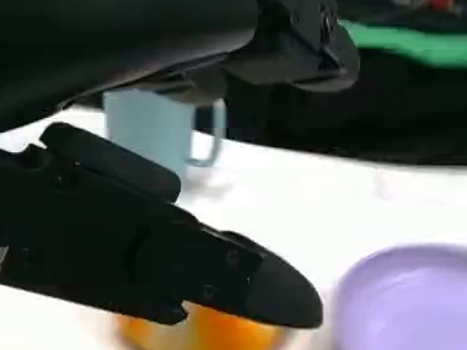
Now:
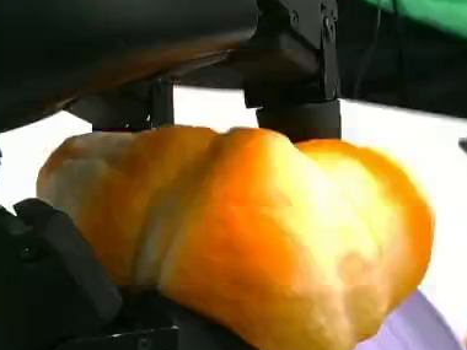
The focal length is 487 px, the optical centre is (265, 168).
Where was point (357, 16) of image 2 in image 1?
out of view
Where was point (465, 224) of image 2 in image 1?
out of view
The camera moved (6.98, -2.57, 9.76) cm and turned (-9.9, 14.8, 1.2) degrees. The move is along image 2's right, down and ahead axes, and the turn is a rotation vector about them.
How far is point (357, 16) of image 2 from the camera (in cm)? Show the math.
Match in image 1: out of view, so can't triangulate
Estimated depth: about 71.3 cm
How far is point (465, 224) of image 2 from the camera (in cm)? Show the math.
Match in image 1: out of view, so can't triangulate
Estimated depth: about 37.4 cm
